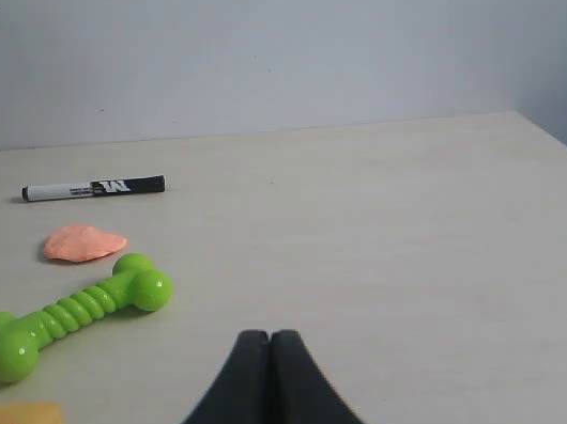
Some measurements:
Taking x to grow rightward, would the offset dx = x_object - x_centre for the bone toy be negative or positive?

negative

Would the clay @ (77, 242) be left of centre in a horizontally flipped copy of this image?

no

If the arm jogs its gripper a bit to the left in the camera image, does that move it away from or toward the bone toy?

toward

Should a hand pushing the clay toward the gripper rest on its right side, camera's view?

no

